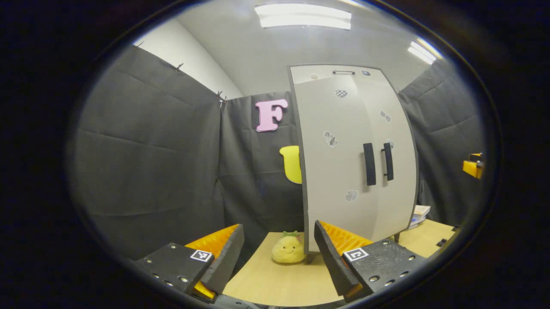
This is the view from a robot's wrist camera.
the shoe cabinet at x=356, y=159 distance from lens (m) = 0.399
range to point x=193, y=232 (m) = 0.695
measured depth of point x=300, y=153 (m) = 0.573
closer to camera (point x=199, y=211 vs point x=276, y=182) = point x=199, y=211
sensor-to-point x=270, y=177 distance (m) = 1.191
spatial distance point x=199, y=211 to point x=276, y=182 (m) = 0.706
lens-to-point x=380, y=138 distance (m) = 0.426
